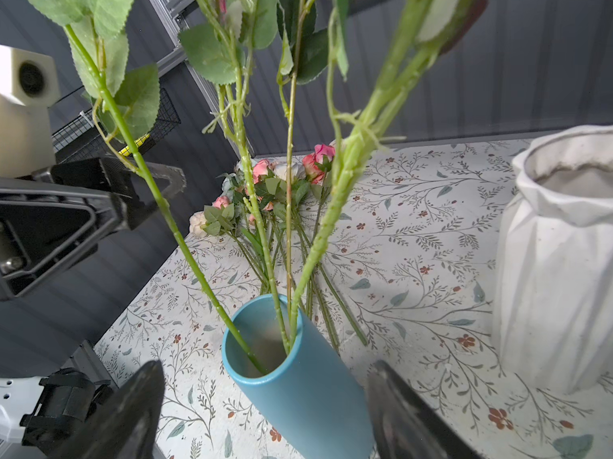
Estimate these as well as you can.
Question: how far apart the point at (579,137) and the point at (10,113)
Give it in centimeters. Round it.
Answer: 37

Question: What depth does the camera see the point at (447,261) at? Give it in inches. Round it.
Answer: 17

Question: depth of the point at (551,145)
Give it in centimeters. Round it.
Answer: 21

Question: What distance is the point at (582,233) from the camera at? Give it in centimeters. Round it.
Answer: 19

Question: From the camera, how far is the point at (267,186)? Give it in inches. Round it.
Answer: 25

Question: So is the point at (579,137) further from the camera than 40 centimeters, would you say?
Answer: No.

